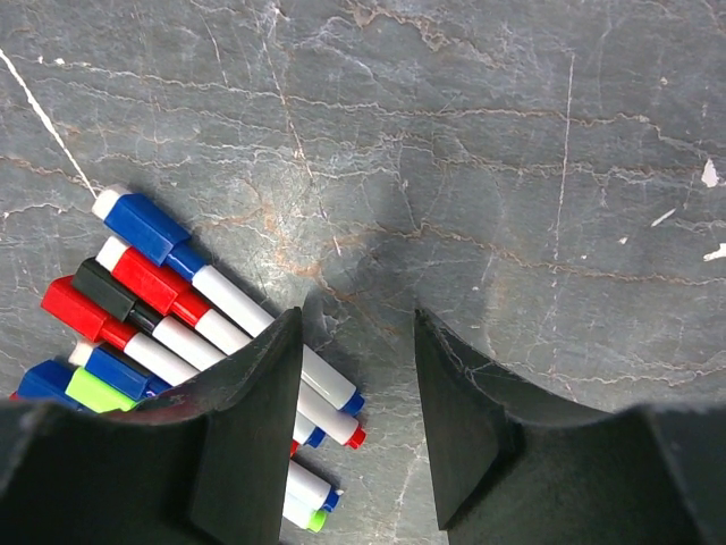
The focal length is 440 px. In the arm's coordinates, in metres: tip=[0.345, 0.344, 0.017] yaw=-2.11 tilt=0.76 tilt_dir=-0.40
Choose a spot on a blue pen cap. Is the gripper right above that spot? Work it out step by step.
Blue pen cap: at (354, 405)
Going straight down, the gripper lands at: (359, 319)
Offset right in the picture ~ -0.002 m
Offset up in the picture ~ -0.032 m
Picture right, in the arm's axes = (cos(yaw), sin(yaw)) = (cos(-2.11), sin(-2.11)) = (-0.513, -0.858)
Picture up, in the arm's axes = (-sin(yaw), cos(yaw)) = (0.858, -0.513)
Move = offset right * picture right + offset up * picture up = -0.002 * (-0.513, -0.858) + (-0.032) * (0.858, -0.513) = (-0.026, 0.018) m
New position = tip + move = (0.345, 0.344) + (-0.026, 0.018) = (0.319, 0.362) m
Distance to move = sqrt((-0.026)**2 + 0.018**2) = 0.032 m
Lined up (within 0.02 m)? 0.032 >= 0.02, so no
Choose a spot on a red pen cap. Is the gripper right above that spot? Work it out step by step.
Red pen cap: at (66, 303)
Going straight down, the gripper lands at: (359, 319)
Offset right in the picture ~ -0.102 m
Offset up in the picture ~ 0.005 m
Picture right, in the arm's axes = (cos(yaw), sin(yaw)) = (cos(-2.11), sin(-2.11)) = (-0.513, -0.858)
Picture up, in the arm's axes = (-sin(yaw), cos(yaw)) = (0.858, -0.513)
Move = offset right * picture right + offset up * picture up = -0.102 * (-0.513, -0.858) + 0.005 * (0.858, -0.513) = (0.057, 0.085) m
New position = tip + move = (0.345, 0.344) + (0.057, 0.085) = (0.402, 0.429) m
Distance to move = sqrt(0.057**2 + 0.085**2) = 0.102 m
Lined up (within 0.02 m)? 0.102 >= 0.02, so no
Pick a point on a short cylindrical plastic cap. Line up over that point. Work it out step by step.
Short cylindrical plastic cap: at (315, 522)
Going straight down, the gripper lands at: (359, 319)
Offset right in the picture ~ -0.017 m
Offset up in the picture ~ -0.077 m
Picture right, in the arm's axes = (cos(yaw), sin(yaw)) = (cos(-2.11), sin(-2.11)) = (-0.513, -0.858)
Picture up, in the arm's axes = (-sin(yaw), cos(yaw)) = (0.858, -0.513)
Move = offset right * picture right + offset up * picture up = -0.017 * (-0.513, -0.858) + (-0.077) * (0.858, -0.513) = (-0.057, 0.054) m
New position = tip + move = (0.345, 0.344) + (-0.057, 0.054) = (0.288, 0.398) m
Distance to move = sqrt((-0.057)**2 + 0.054**2) = 0.079 m
Lined up before moving (within 0.02 m)? 0.079 >= 0.02, so no
